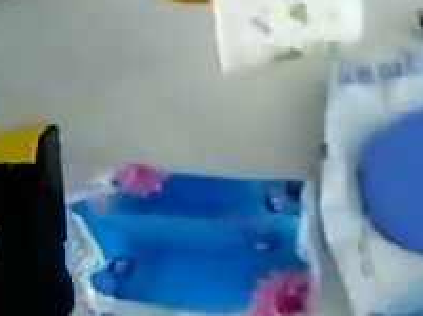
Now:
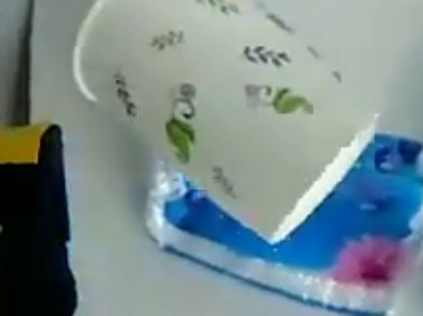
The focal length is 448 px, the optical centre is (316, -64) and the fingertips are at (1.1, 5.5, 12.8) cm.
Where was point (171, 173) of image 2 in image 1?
[92, 248]
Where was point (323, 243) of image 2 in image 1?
[237, 286]
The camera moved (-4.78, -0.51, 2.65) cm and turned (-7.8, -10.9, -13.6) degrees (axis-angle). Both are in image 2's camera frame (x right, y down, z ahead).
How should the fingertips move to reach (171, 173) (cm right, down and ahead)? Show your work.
Match in image 1: (92, 248)
Lens distortion: too large to triangulate
Depth by eye: about 20.1 cm
Right of the camera: about -7.6 cm
Down from the camera: about 12.3 cm
Offset = (right, down, depth) - fingertips = (-7.6, 12.3, 20.1) - (1.1, 5.5, 12.8) = (-8.7, 6.8, 7.3) cm
Is that point where the fingertips would close? no
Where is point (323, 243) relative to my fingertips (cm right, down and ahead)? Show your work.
Match in image 1: (237, 286)
Lens distortion: too large to triangulate
Depth by eye: about 18.1 cm
Right of the camera: about 0.3 cm
Down from the camera: about 14.9 cm
Offset = (right, down, depth) - fingertips = (0.3, 14.9, 18.1) - (1.1, 5.5, 12.8) = (-0.8, 9.4, 5.3) cm
Is that point where the fingertips would close? no
